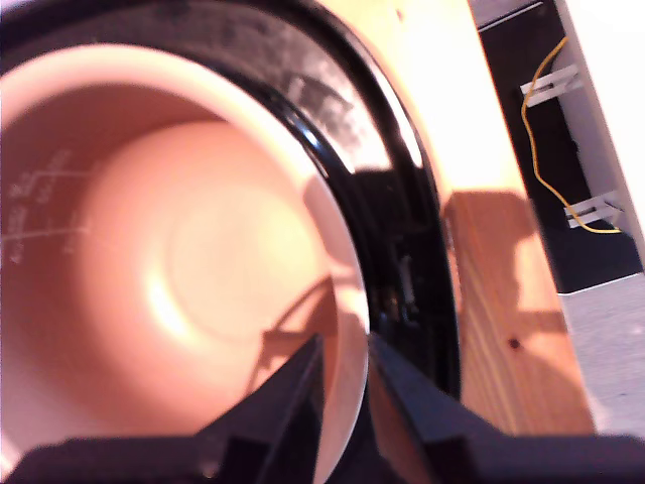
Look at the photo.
How much extra depth does the spot at (384, 383) have over the spot at (262, 446) in centimetres? Tell me briefly.
Answer:
Around 2.9 cm, I think.
depth of the spot at (407, 404)
[centimetres] Tell me briefly.
Answer:
Approximately 8.9 cm.
Pick the nearer of the spot at (291, 468) and the spot at (249, 457). Tell me briefly.
Answer:
Should be the spot at (249, 457).
What is the distance between the camera and the spot at (377, 361) in centimetres? Tell me briefly.
Answer:
I'd say 11.1 cm.
what depth is the spot at (310, 389) at
[centimetres] Tell me briefly.
Answer:
I'd say 10.5 cm.
Measure how far the spot at (291, 468) and the spot at (407, 404) are from each other. [centimetres] Tell me briefly.
Answer:
Straight line: 2.6 cm.
